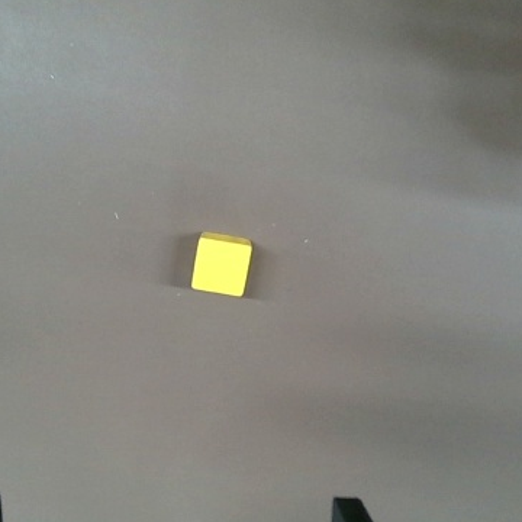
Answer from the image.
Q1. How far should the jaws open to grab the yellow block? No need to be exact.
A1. The physical width of the yellow block comes out to 49 mm.

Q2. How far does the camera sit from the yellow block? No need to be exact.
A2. The camera sees the yellow block at a depth of 523 mm.

